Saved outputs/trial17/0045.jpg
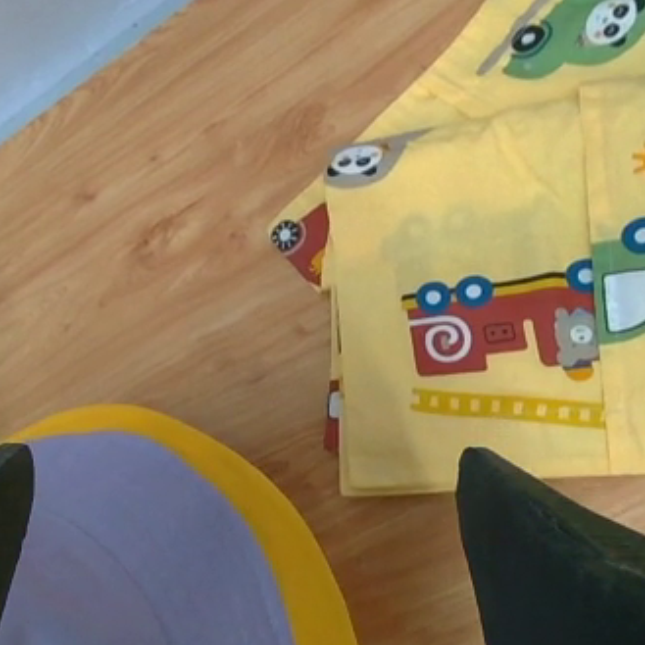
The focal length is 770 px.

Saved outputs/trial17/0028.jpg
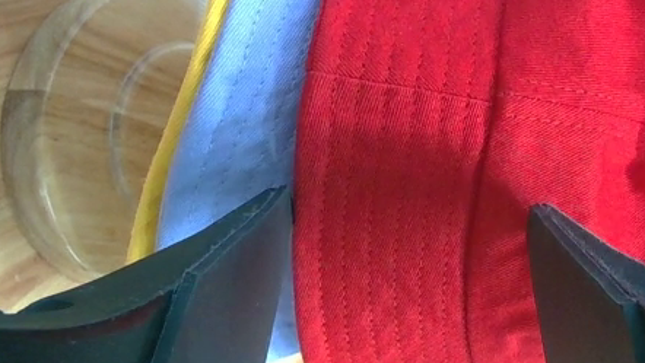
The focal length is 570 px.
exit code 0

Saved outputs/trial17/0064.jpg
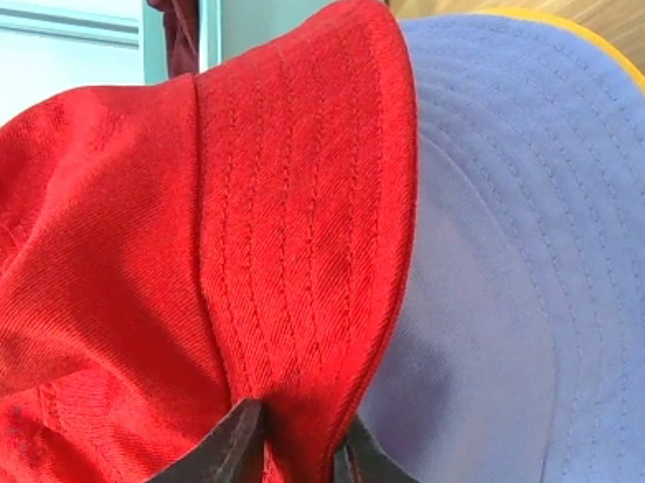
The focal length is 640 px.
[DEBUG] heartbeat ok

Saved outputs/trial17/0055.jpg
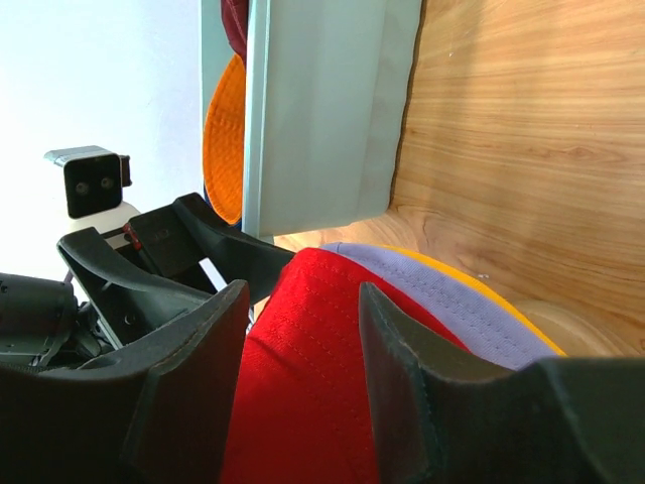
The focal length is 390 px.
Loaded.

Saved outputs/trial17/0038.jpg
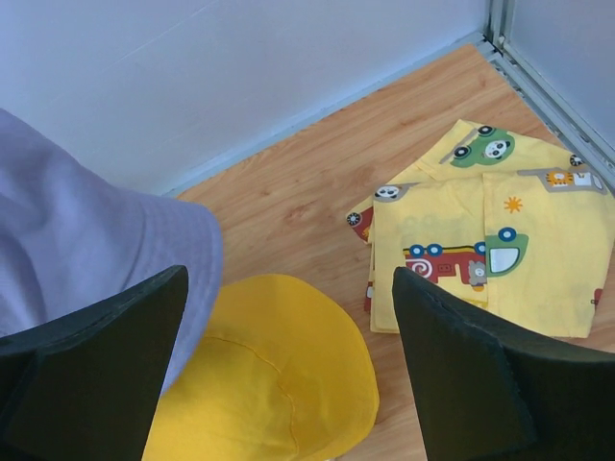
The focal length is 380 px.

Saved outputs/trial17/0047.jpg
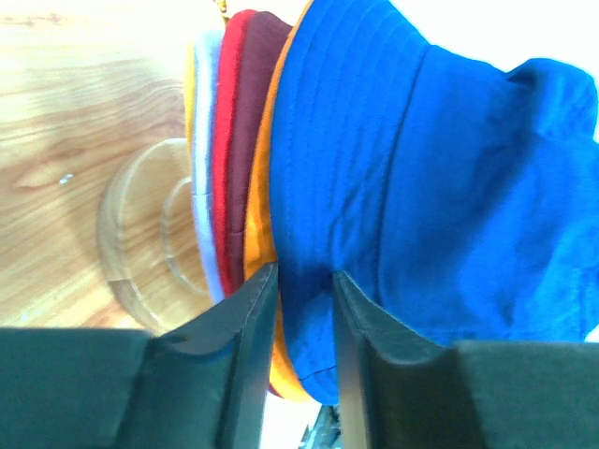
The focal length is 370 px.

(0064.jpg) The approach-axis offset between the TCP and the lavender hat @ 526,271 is 0.050 m.
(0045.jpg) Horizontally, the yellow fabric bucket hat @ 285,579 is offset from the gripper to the right.
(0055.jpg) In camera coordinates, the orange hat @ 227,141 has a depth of 0.426 m.
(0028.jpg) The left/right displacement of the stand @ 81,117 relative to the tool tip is 0.134 m to the left.
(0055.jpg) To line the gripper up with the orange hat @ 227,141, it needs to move 0.094 m to the left.
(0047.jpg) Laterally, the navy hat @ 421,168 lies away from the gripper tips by 0.046 m to the right.
